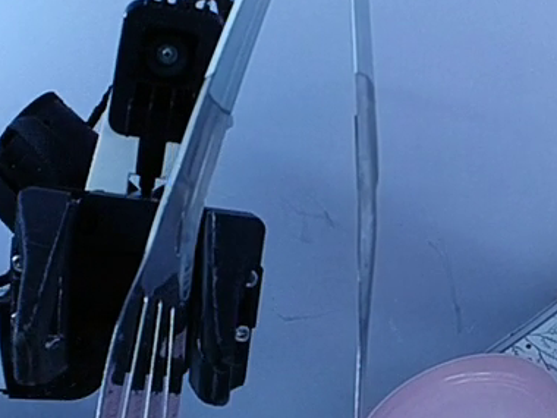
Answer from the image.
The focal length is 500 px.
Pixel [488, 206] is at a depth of 0.52 meters.
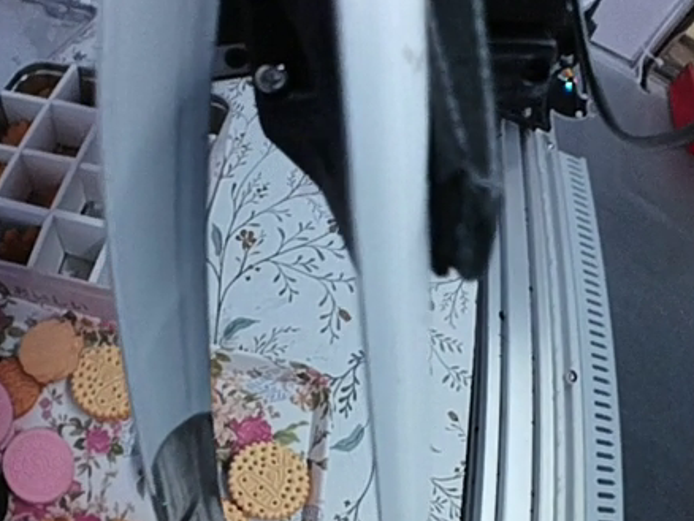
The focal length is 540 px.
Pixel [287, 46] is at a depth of 0.10 meters.
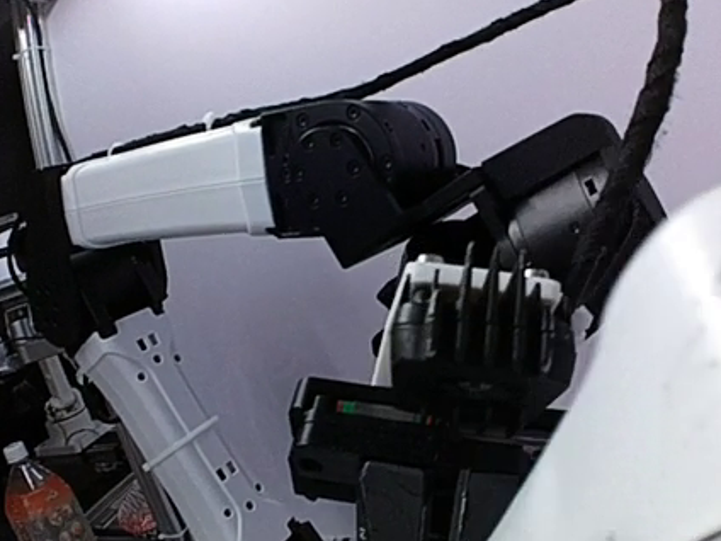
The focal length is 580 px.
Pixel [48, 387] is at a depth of 1.16 meters.
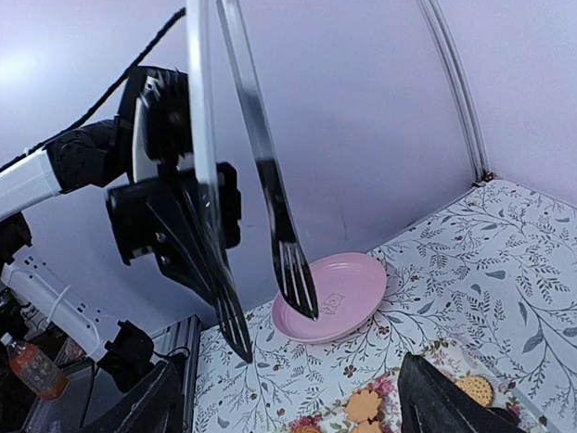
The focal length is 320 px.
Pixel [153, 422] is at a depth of 0.07 meters.
